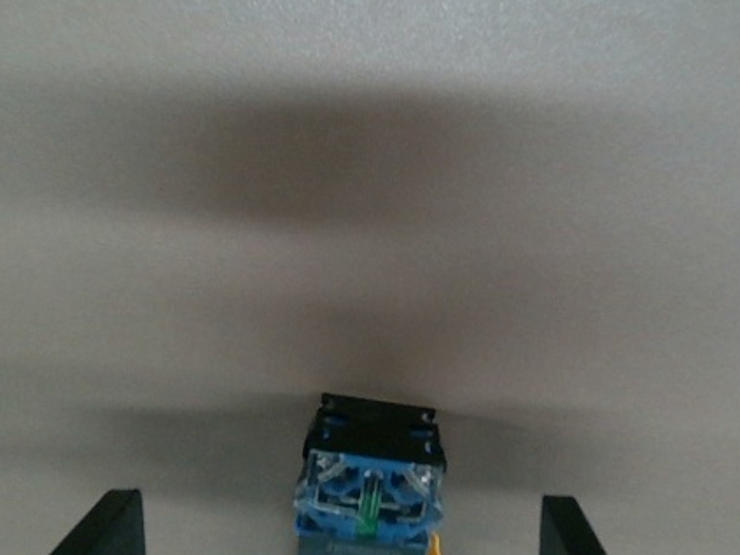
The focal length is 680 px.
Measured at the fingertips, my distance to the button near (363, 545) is 0.011 meters.
